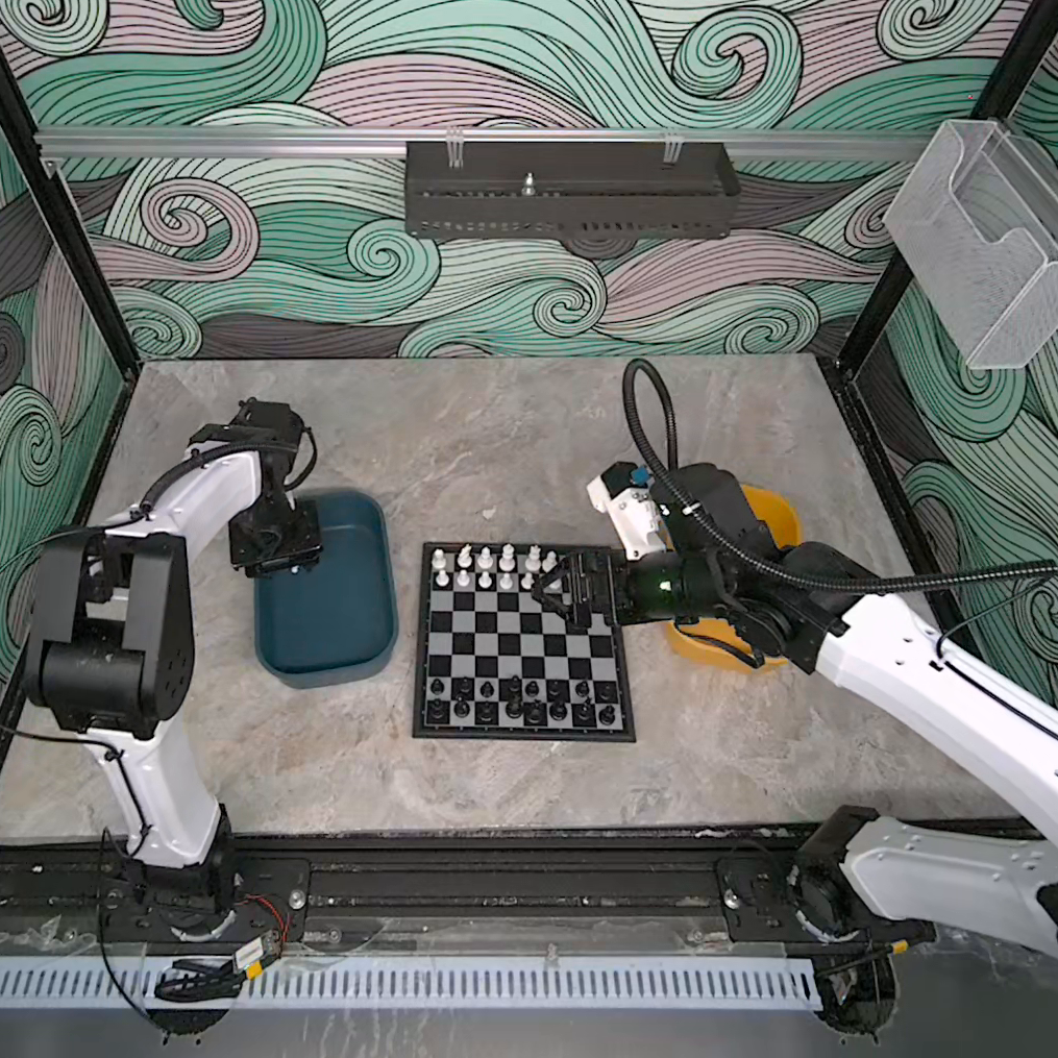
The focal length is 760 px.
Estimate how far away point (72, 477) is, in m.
1.112
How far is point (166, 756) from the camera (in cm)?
56.7
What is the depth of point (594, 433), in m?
1.159
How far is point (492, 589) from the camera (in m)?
0.955
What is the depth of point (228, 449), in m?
0.660
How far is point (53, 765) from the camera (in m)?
0.840
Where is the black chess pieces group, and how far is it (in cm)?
(509, 699), 85.0 cm
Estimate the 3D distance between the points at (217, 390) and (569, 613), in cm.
76.6
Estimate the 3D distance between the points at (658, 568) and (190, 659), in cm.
38.6
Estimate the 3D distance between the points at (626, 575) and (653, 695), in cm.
29.0
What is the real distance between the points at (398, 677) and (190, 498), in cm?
41.7
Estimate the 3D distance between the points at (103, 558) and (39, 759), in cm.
46.7
